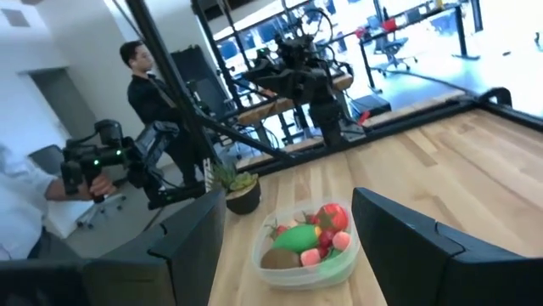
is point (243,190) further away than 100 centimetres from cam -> No.
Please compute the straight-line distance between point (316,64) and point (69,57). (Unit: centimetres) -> Best guess: 436.6 centimetres.
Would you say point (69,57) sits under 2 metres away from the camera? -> No.
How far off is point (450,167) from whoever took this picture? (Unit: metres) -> Roughly 0.521 metres from the viewpoint.
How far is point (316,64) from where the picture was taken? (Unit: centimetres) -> Around 63.8 centimetres.
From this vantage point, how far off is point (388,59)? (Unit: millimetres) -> Its depth is about 4059 millimetres.
